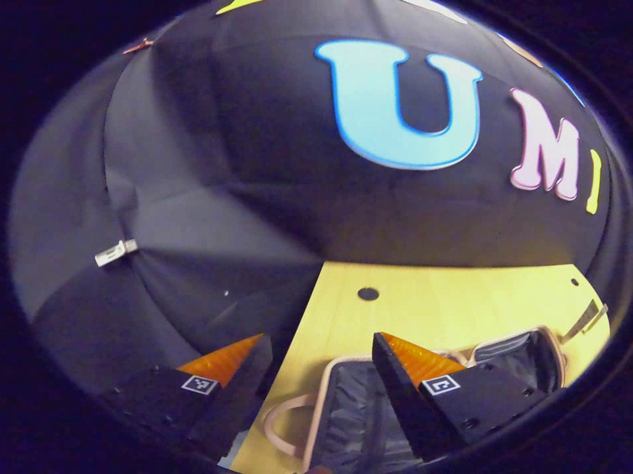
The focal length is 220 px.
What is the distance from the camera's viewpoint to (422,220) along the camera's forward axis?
1.226ft

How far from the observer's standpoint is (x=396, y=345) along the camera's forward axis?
0.11 metres

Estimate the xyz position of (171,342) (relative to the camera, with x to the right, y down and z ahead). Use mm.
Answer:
(-328, 267, 333)

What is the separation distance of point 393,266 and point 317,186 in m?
0.27

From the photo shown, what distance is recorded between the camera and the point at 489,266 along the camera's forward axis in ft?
1.33

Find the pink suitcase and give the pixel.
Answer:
[343, 408]

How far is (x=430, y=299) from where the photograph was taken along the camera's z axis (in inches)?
14.03

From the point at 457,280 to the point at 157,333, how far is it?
68.3 centimetres

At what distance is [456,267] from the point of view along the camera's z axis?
433 millimetres

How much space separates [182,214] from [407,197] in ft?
1.47

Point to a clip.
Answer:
(587, 316)

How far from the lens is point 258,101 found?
0.883ft

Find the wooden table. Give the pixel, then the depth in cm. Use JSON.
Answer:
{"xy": [469, 296], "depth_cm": 34.6}

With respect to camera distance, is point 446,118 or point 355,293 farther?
point 355,293

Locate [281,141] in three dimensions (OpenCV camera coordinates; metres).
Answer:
(-0.060, -0.184, 0.319)

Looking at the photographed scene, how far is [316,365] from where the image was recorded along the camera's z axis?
25.0 centimetres

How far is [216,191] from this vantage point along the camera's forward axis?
405 mm

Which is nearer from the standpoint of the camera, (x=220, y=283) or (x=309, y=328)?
(x=309, y=328)

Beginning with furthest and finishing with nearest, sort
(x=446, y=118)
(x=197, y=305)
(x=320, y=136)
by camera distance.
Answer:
(x=197, y=305) > (x=320, y=136) > (x=446, y=118)
